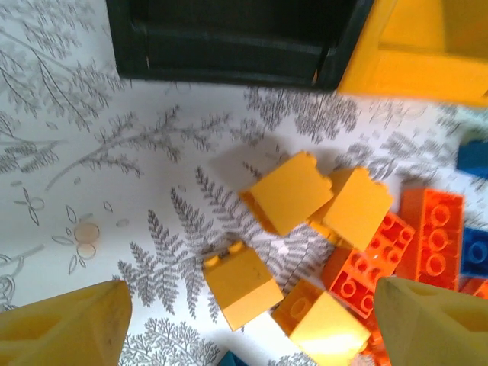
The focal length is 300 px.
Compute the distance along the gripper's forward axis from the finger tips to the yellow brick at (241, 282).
Approx. 4.7 cm

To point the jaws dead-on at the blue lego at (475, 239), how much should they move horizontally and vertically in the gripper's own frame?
15.4 cm to the right / 5.1 cm down

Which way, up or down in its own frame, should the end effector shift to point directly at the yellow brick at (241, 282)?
Down

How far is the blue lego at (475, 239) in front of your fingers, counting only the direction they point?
Approx. 9.5 cm

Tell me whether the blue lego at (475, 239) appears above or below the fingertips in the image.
Above

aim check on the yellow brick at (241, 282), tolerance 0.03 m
No

